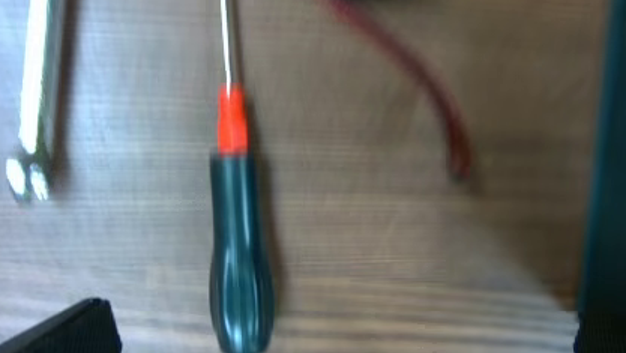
The depth of point (376, 152) is 20 cm.
The depth of point (400, 98) is 20 cm.
The depth of point (219, 263) is 18 cm.
The depth of point (455, 155) is 20 cm.
The depth of point (491, 53) is 20 cm.
The depth of point (494, 313) is 20 cm.
